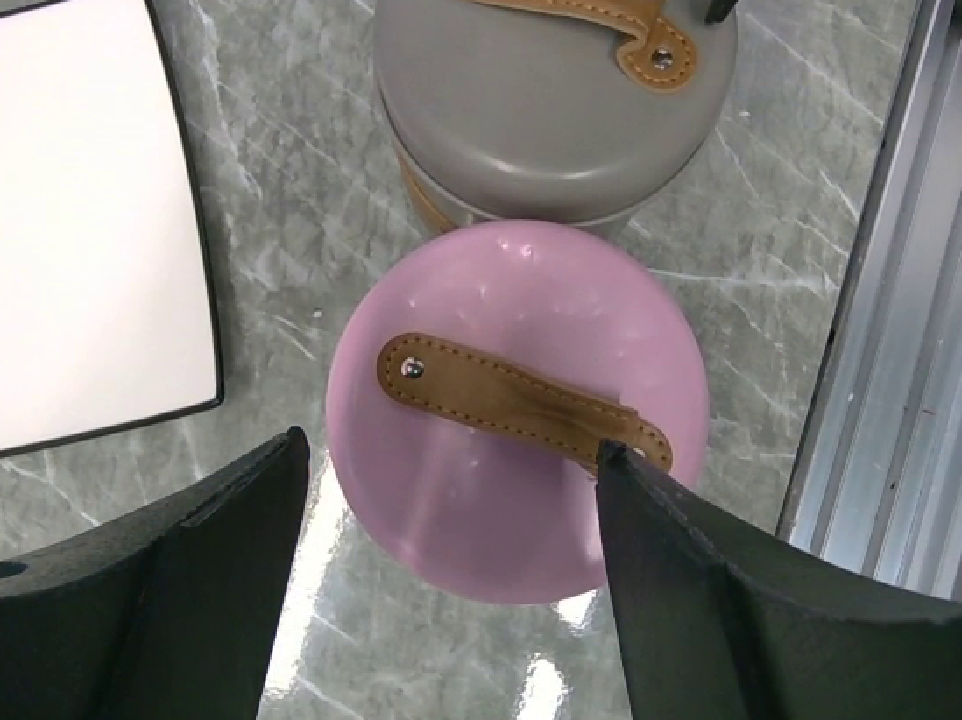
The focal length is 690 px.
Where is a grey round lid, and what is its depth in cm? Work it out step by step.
Pixel: (512, 104)
Opposite edges: (379, 84), (728, 84)
Span in pixels = 728 − 379 = 349 px
Physical span ≈ 9.9 cm
Distance = focal length × physical span ÷ span in pixels = 690 × 9.9 ÷ 349 = 19.6 cm
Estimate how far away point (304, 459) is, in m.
0.151
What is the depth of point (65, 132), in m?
0.334
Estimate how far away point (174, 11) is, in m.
0.355
